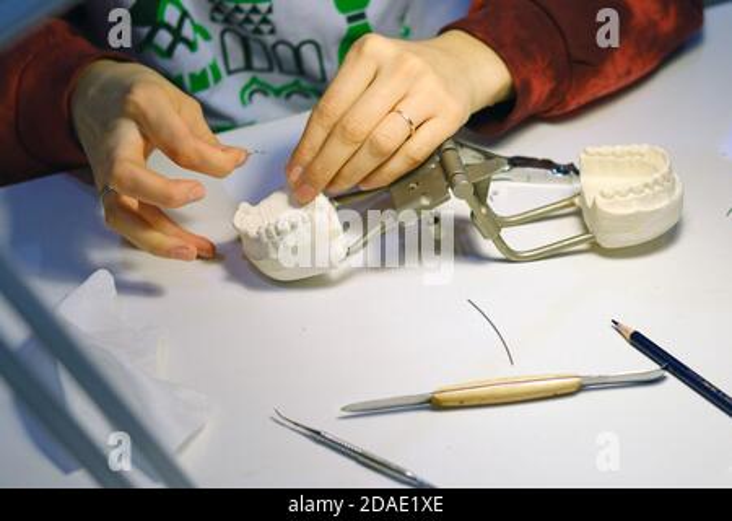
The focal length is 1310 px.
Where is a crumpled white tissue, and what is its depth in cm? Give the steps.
Pixel: (119, 370)
Edge pixels: (61, 303), (179, 448)
Size in pixels = √((179 - 61)² + (448 - 303)²) = 187 px
True size ≈ 10.0 cm
Distance from the camera = focal length · true size / size in pixels = 1310 · 10.0 / 187 = 70.1 cm
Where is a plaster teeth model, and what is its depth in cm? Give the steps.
Pixel: (291, 236)
Edge pixels: (235, 223), (347, 248)
Size in pixels = √((347 - 235)² + (248 - 223)²) = 115 px
True size ≈ 6.5 cm
Distance from the camera = focal length · true size / size in pixels = 1310 · 6.5 / 115 = 74.0 cm
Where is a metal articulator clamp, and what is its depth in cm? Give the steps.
Pixel: (472, 188)
Edge pixels: (335, 197), (576, 207)
Size in pixels = √((576 - 335)² + (207 - 197)²) = 241 px
True size ≈ 13.9 cm
Distance from the camera = focal length · true size / size in pixels = 1310 · 13.9 / 241 = 75.6 cm
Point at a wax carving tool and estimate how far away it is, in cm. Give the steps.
Pixel: (505, 389)
Edge pixels: (342, 409), (661, 373)
Size in pixels = √((661 - 342)² + (409 - 373)²) = 321 px
True size ≈ 16.8 cm
Distance from the camera = focal length · true size / size in pixels = 1310 · 16.8 / 321 = 68.6 cm
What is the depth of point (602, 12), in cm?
85.3
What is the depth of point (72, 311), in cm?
74.5
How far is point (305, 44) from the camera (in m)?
0.909
